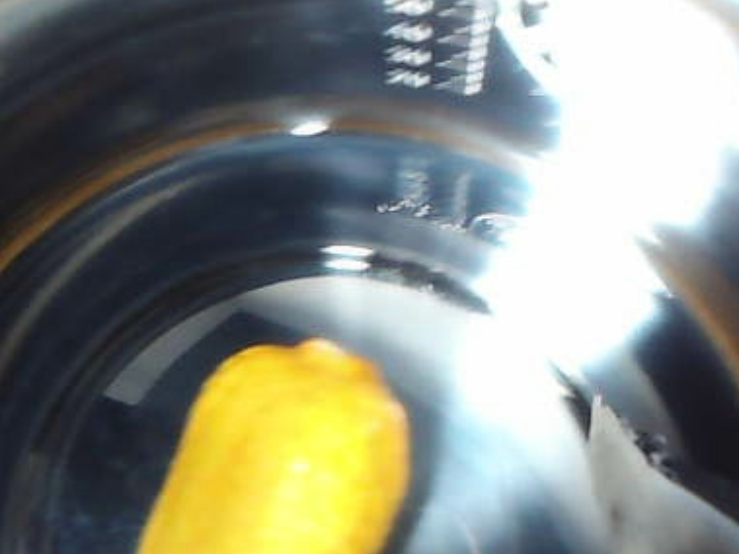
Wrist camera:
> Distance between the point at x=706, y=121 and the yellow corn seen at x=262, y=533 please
About 9.8 centimeters.
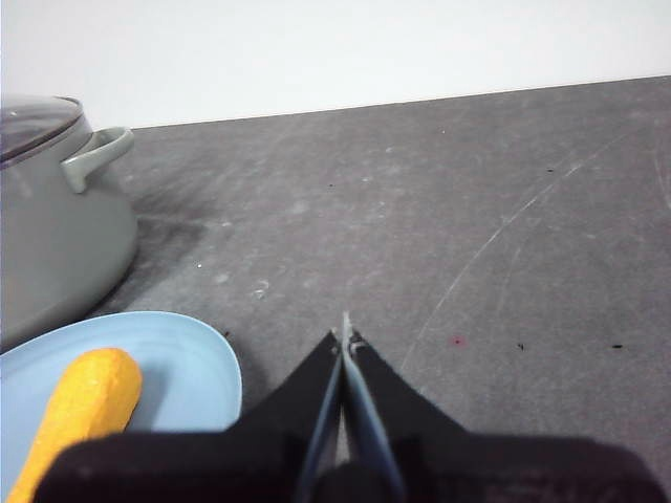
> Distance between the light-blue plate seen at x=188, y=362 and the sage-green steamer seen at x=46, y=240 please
About 12.7 centimeters.
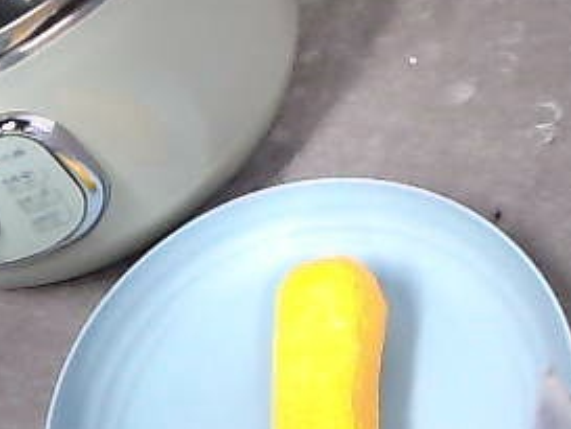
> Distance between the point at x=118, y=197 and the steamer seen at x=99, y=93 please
About 4.9 centimeters.
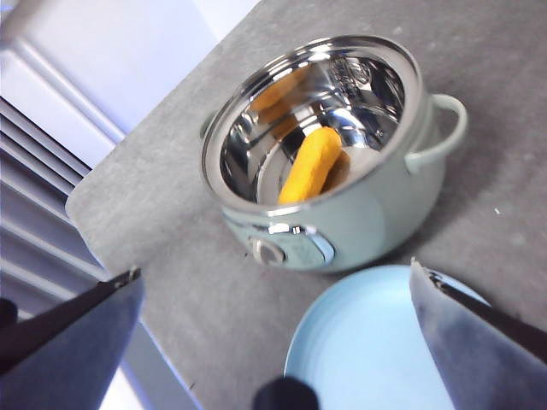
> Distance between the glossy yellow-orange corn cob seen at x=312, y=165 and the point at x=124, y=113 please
About 119.8 centimeters.
